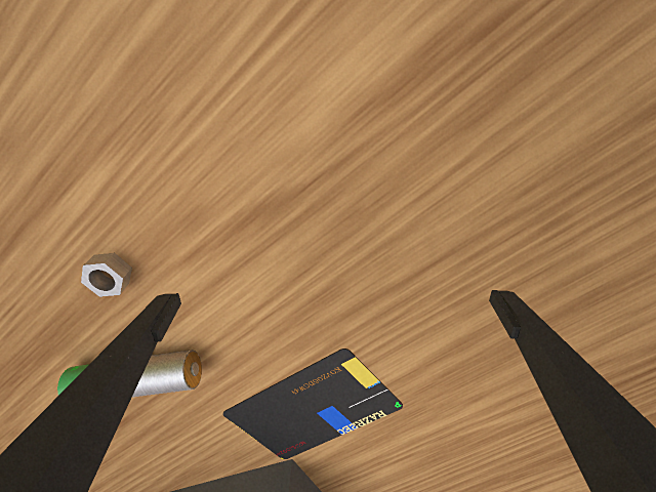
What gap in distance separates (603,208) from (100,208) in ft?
0.640

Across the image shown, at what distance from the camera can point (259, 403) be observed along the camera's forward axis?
0.208m

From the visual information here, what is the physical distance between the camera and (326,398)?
8.06 inches

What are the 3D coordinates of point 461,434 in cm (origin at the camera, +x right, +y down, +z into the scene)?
(7.6, 10.6, 21.8)

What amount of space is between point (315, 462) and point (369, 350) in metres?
0.100

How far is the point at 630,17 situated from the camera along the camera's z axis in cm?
11.6

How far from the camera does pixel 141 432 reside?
0.226 m

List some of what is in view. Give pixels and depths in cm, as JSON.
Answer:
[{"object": "battery", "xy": [157, 373], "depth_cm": 17.7}, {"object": "card", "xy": [315, 405], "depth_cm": 20.8}, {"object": "nut", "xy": [101, 280], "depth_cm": 16.7}]

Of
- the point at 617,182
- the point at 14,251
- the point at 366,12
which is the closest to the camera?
the point at 366,12

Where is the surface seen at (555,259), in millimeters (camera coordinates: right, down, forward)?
(94, 6, 159)

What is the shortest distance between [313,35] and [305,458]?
226 millimetres

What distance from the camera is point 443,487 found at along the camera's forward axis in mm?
246

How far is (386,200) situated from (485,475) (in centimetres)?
19.7

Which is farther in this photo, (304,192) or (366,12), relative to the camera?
(304,192)

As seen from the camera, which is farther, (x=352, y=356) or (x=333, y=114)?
(x=352, y=356)

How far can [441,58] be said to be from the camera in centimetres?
12.3

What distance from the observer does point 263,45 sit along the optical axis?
0.122 m

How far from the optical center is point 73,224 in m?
0.157
